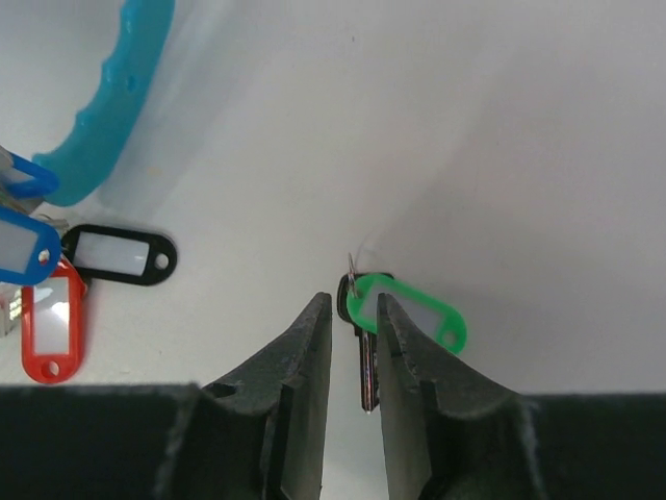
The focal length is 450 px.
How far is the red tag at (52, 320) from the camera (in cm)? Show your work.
True size: about 2.4 cm
Edges: (22, 320), (82, 320)
Size in the image = 82 - 22 = 60 px
Distance from the camera = focal length * true size / size in the image = 450 * 2.4 / 60 = 18.0 cm
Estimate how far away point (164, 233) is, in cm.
18.7
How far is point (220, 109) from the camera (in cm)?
19.9
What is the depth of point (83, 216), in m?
0.190
